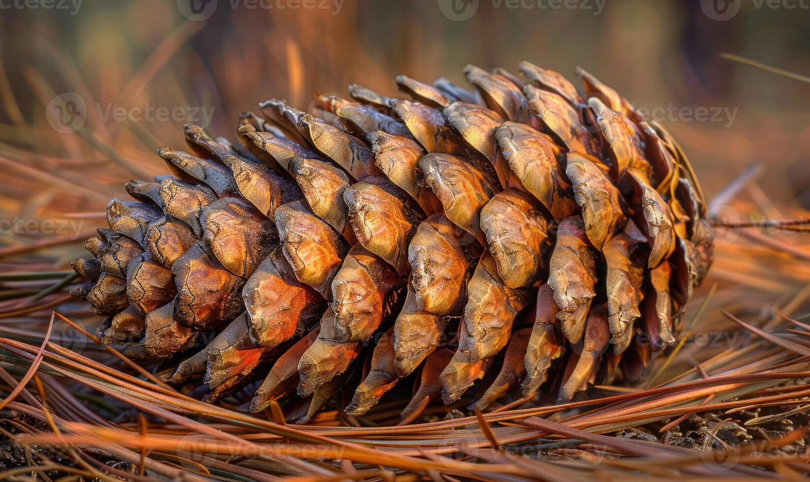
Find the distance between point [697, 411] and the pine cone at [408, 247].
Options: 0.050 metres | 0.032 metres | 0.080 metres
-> 0.050 metres
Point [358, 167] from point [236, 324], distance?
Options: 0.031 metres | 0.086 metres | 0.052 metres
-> 0.031 metres
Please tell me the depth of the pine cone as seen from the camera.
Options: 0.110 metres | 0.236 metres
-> 0.110 metres
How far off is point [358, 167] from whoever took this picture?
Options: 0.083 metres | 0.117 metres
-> 0.117 metres
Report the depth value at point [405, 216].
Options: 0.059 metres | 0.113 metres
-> 0.113 metres
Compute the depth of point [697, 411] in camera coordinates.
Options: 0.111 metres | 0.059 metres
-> 0.111 metres
